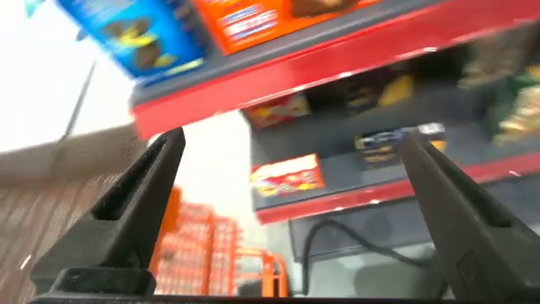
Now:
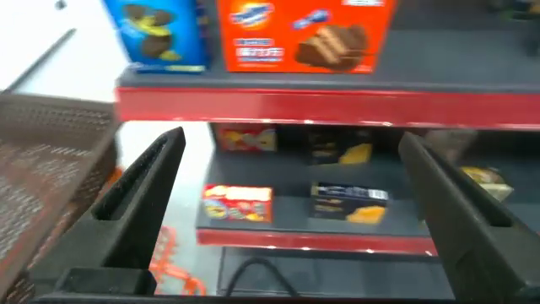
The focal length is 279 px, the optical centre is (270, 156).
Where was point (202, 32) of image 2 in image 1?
[184, 25]
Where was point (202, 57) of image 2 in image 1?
[195, 50]
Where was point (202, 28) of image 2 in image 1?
[184, 20]
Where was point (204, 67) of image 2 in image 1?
[202, 60]
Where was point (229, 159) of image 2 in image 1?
[266, 136]
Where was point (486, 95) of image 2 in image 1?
out of view
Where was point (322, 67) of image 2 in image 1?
[324, 13]
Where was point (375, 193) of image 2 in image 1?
[427, 128]
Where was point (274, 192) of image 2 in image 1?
[319, 156]
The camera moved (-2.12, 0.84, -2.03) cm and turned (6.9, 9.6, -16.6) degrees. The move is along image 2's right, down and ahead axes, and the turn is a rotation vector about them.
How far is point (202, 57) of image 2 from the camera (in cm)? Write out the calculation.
Same point in image 1: (195, 50)
Lens distortion: small
Corrected for the turn = (195, 50) rotated by (-6.9, -9.6, 16.6) degrees = (177, 59)
Disparity in x = 177 - 202 = -25 px
Pixels from centre = 177 - 270 = -93 px
Depth = (focal length * move right - pixels from centre * move ahead) / disparity = (279 * (-2.12) - (-93) * (-2.03)) / (-25) = (-591.48 - 188.79) / (-25) = -780.27 / (-25) = 31.2 cm
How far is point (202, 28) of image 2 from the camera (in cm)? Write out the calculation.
Same point in image 1: (184, 20)
Lens distortion: small
Corrected for the turn = (184, 20) rotated by (-6.9, -9.6, 16.6) degrees = (176, 28)
Disparity in x = 176 - 202 = -26 px
Pixels from centre = 176 - 270 = -94 px
Depth = (focal length * move right - pixels from centre * move ahead) / disparity = (279 * (-2.12) - (-94) * (-2.03)) / (-26) = (-591.48 - 190.82) / (-26) = -782.3 / (-26) = 30.1 cm
